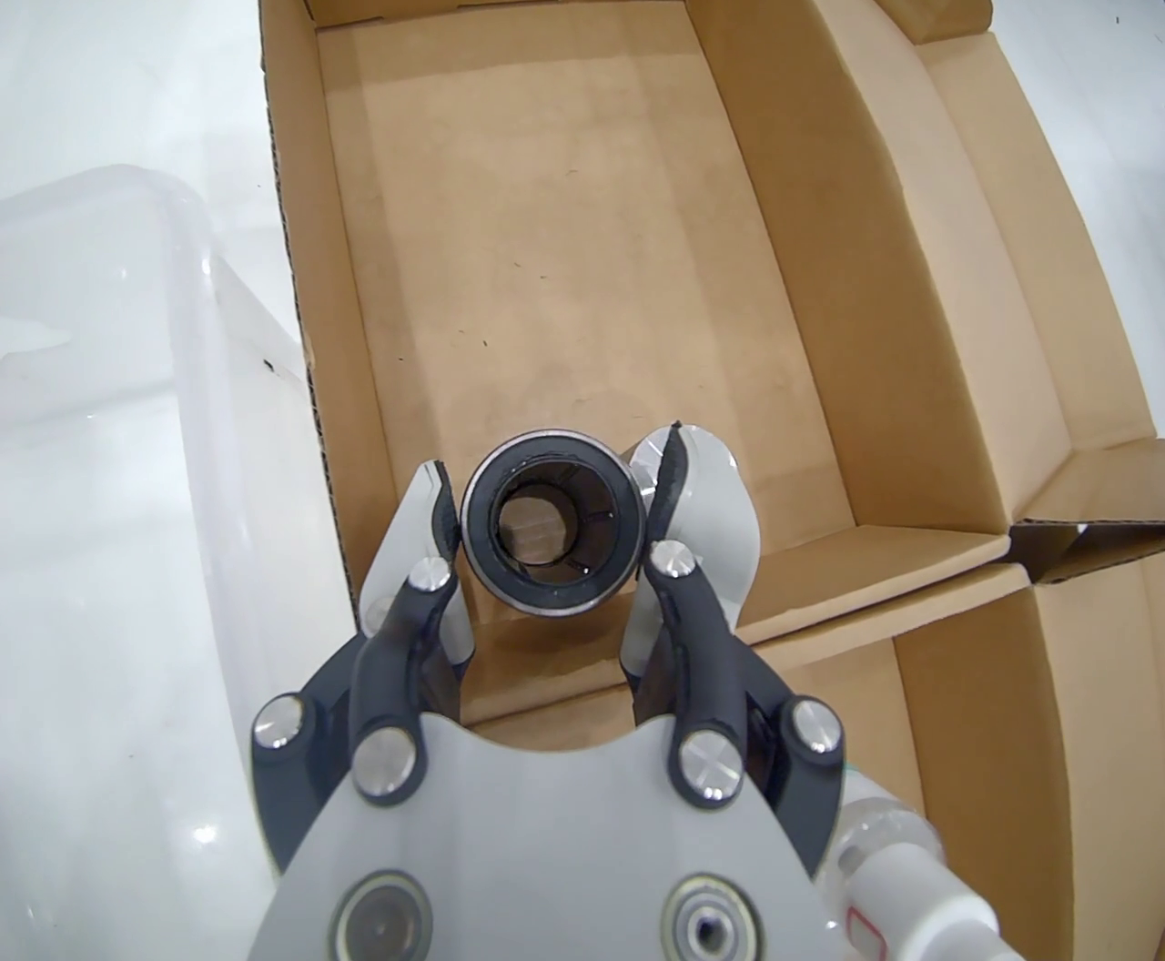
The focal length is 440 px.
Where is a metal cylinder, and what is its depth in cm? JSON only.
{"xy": [552, 511], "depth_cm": 17.8}
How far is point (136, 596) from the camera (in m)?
0.170
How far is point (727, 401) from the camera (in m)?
0.202
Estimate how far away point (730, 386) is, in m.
0.203
